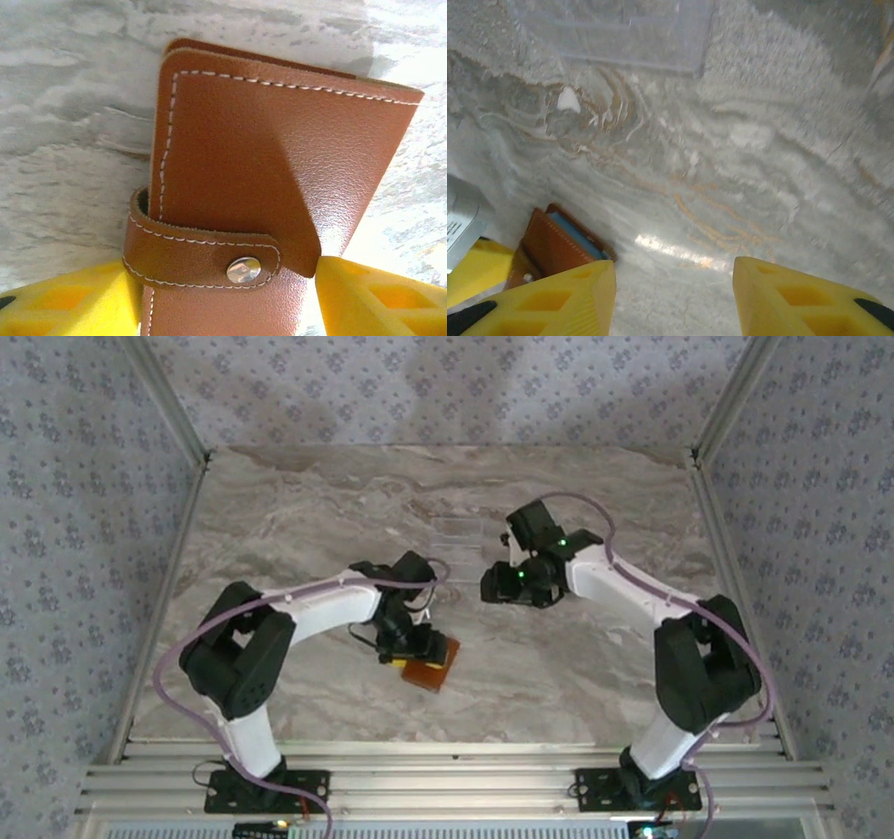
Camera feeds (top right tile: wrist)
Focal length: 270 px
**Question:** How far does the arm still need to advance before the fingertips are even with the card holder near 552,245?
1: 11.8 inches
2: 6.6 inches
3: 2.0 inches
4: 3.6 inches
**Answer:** 4: 3.6 inches

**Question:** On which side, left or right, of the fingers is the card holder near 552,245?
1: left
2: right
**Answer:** 1: left

